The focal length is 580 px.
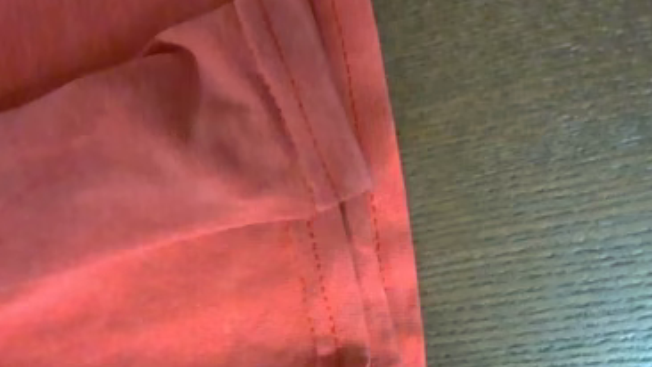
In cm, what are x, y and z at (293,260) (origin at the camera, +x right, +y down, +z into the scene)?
(-0.8, 2.0, 15.1)

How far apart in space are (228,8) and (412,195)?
0.207ft

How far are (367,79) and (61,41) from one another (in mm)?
82

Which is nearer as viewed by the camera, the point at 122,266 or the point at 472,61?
the point at 472,61

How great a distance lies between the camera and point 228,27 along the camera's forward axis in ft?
0.47

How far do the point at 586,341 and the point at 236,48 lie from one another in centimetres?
11.5

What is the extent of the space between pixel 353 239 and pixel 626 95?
7.4 cm

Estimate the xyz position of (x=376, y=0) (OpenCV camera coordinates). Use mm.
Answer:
(13, -44, 142)

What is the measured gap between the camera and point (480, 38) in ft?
0.45

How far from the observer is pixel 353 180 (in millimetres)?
142

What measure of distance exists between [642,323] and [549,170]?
46 mm

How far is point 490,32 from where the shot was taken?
13.7 centimetres

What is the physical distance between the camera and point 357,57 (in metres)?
0.14

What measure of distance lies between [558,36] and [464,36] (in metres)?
0.02

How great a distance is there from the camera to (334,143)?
14.1cm

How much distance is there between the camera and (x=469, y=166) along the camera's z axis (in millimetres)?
143

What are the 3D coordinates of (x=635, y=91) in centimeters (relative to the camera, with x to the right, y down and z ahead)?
(7.3, -2.2, 13.2)

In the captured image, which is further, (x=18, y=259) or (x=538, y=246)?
(x=18, y=259)

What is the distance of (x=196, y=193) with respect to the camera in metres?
0.15

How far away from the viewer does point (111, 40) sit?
6.13 inches
